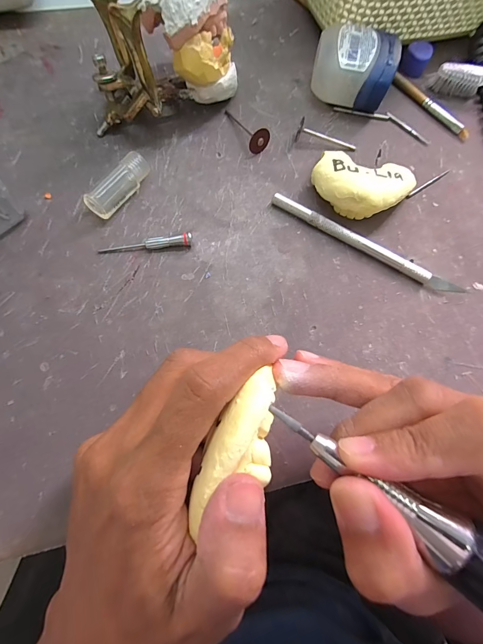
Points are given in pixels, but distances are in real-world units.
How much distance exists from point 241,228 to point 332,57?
141 millimetres

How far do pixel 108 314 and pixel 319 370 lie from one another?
0.134 m

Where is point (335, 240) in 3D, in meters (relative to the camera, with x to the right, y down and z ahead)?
(0.064, -0.056, 0.222)

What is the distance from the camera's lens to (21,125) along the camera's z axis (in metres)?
0.239

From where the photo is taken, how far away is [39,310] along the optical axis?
19.8 cm

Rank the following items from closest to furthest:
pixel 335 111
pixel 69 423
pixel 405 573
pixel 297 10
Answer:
pixel 405 573
pixel 69 423
pixel 335 111
pixel 297 10

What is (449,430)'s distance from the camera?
9.7 centimetres

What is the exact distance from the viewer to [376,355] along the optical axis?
200mm

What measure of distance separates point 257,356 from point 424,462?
0.062 metres

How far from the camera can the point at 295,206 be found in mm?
220

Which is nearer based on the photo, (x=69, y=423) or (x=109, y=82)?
(x=69, y=423)

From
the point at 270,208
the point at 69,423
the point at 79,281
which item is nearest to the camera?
the point at 69,423

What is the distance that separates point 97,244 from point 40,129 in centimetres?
10.8

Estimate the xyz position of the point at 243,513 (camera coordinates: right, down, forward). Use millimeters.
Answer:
(1, 59, 100)

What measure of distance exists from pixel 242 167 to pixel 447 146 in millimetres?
160

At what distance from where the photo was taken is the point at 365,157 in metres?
0.244

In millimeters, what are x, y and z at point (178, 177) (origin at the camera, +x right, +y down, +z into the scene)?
(-45, -103, 231)

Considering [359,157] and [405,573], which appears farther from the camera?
[359,157]

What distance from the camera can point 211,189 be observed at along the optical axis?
0.752 feet

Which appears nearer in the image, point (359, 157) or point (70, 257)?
point (70, 257)

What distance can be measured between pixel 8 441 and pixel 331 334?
0.193 meters

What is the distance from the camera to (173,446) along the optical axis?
0.357 ft

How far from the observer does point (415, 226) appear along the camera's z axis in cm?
22.8
